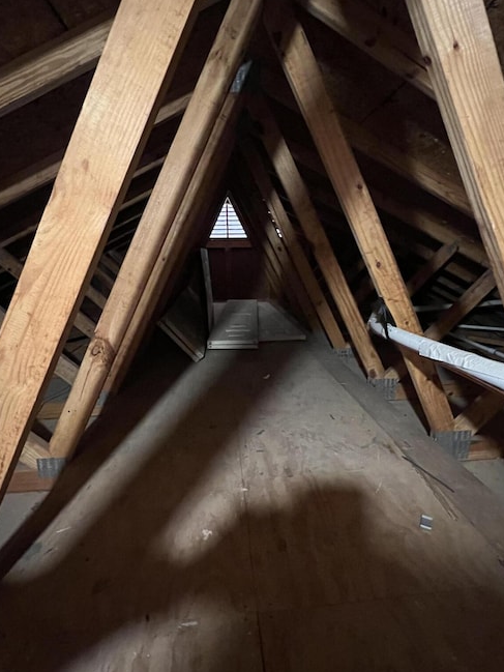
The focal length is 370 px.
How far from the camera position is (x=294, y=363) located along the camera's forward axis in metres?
3.52

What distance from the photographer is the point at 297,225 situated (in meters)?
5.13

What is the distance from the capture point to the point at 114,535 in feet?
4.66

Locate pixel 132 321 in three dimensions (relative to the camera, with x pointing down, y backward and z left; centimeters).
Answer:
(-9, -235, 75)

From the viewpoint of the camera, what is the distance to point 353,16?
1.28m

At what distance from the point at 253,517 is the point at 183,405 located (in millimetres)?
1269

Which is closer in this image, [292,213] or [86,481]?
[86,481]

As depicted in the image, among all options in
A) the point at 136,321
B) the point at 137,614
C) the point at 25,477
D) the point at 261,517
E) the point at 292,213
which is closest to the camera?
the point at 137,614

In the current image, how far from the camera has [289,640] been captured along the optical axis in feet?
3.24

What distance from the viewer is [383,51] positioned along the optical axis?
4.19ft

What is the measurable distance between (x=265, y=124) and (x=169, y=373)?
214cm

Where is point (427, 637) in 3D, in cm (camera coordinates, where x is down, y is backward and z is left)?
(80, -98, -47)

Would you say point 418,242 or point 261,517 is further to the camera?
point 418,242

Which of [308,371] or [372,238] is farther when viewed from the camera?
[308,371]

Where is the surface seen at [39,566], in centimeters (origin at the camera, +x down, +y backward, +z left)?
(78, -127, 72)

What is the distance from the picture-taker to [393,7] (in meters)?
1.26

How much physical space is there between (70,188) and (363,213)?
146 centimetres

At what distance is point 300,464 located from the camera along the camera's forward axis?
1.86m

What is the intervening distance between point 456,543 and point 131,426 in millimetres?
1820

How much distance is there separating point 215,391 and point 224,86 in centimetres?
201

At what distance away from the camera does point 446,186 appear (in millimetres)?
1881

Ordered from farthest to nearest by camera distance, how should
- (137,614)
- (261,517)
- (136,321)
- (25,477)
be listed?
(136,321) → (25,477) → (261,517) → (137,614)

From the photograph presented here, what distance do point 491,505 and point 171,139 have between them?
9.48 ft
